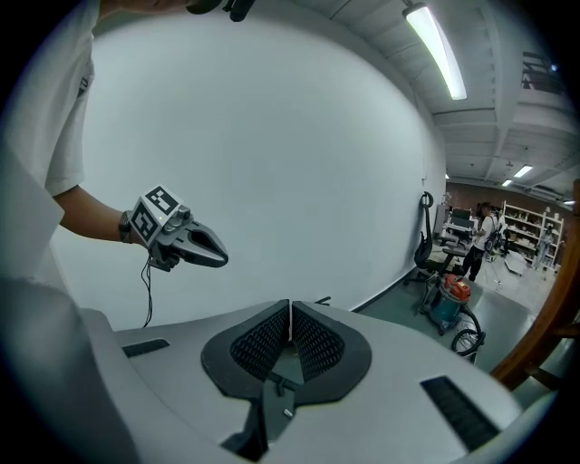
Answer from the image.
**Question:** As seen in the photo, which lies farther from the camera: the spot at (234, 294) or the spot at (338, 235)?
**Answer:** the spot at (338, 235)

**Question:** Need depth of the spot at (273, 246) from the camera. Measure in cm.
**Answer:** approximately 61.3 cm

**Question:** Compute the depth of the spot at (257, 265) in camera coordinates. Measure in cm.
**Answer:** approximately 60.5 cm

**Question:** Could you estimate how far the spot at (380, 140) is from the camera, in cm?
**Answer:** approximately 74.6 cm

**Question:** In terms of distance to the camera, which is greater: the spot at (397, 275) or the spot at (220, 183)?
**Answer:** the spot at (397, 275)

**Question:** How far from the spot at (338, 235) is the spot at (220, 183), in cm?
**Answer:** approximately 65.0 cm

